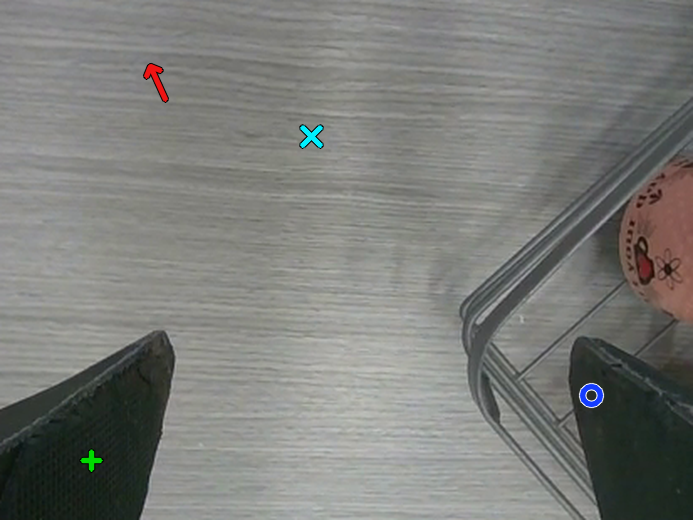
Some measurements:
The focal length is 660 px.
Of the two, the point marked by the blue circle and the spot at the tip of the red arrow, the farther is the spot at the tip of the red arrow.
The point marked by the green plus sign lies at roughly 11 centimetres from the camera.
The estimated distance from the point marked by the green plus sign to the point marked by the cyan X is 20 centimetres.
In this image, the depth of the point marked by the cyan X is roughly 29 centimetres.
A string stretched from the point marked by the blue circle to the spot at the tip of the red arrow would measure 22 centimetres.
